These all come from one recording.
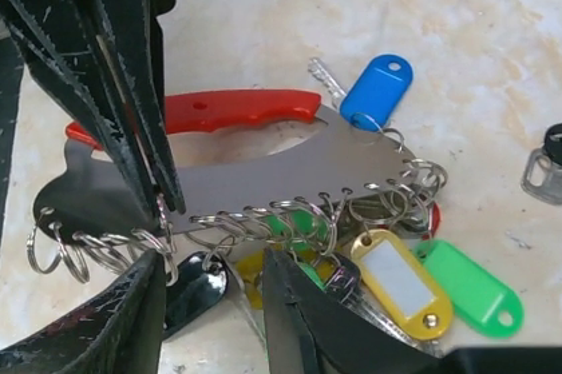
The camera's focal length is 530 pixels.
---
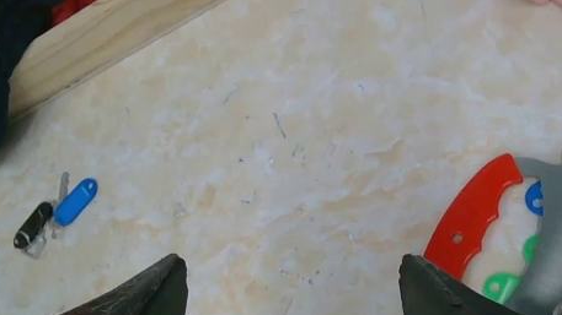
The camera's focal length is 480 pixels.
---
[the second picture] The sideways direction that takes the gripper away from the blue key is right.
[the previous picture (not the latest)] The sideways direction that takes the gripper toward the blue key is right.
